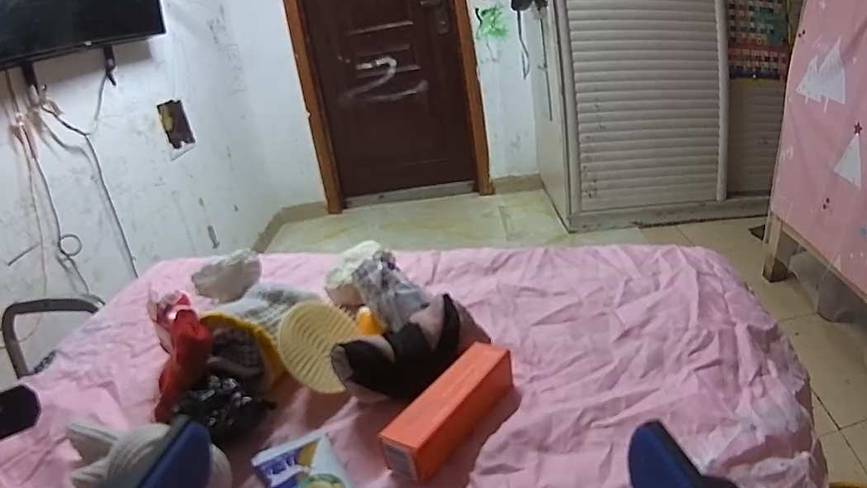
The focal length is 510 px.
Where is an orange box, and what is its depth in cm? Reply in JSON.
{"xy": [444, 415], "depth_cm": 23.9}
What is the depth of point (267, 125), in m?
2.54
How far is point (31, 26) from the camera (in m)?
0.87
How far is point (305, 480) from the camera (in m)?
0.22
